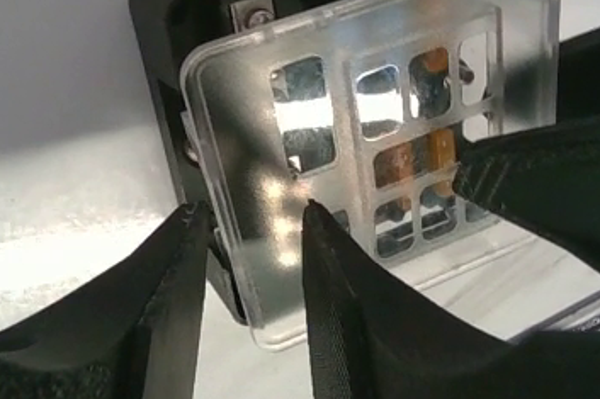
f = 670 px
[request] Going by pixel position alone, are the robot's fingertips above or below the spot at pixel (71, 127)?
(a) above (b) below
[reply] b
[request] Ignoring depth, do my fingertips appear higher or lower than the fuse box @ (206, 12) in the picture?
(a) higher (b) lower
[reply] b
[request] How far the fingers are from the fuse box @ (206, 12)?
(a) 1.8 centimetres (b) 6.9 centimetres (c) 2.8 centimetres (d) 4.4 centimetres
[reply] d
